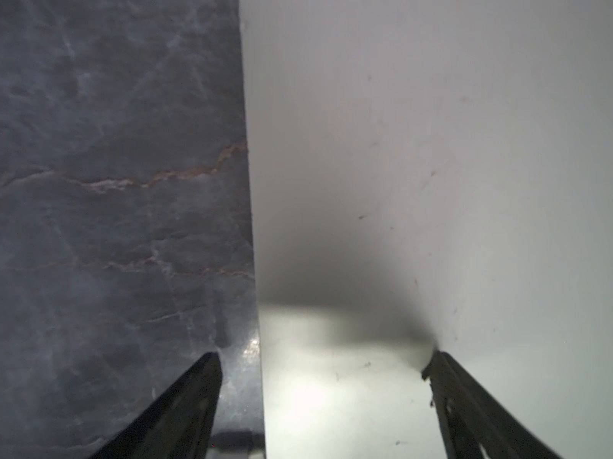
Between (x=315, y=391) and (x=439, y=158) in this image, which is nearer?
(x=439, y=158)

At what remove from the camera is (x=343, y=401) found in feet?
0.347

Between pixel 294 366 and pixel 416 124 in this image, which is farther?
pixel 294 366

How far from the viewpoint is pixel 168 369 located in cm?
10.6

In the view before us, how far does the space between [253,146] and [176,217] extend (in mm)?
35

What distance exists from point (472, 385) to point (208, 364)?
0.275 ft

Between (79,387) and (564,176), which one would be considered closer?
(564,176)

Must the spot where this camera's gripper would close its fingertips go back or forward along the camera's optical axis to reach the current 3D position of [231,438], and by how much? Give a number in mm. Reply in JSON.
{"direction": "forward", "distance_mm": 20}

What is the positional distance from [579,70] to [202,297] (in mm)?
142

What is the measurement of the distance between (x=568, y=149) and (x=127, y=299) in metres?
0.158

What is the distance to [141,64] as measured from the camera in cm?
7.8

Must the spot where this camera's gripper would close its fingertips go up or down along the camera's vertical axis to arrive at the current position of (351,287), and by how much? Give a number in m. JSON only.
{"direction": "up", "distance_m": 0.029}

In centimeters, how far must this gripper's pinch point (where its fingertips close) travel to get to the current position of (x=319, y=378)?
1.0

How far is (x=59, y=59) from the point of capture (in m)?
0.077

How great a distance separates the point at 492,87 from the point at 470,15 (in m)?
0.020

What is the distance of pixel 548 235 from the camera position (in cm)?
8.5

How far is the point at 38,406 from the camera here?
108 mm

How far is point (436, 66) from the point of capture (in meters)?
0.072

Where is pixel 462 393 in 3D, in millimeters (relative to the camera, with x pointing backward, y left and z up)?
(-74, -46, -45)

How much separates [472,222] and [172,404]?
0.104 metres

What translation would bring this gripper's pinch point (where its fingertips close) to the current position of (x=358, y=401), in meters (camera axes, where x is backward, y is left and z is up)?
(-0.009, -0.015, -0.017)

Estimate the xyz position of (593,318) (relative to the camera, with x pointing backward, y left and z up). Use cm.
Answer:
(-9.3, -11.1, -3.2)

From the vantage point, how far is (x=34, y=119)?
0.266 feet

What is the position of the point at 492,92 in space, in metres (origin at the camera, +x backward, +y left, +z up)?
(-0.074, -0.056, 0.039)

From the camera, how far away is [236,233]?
0.092m
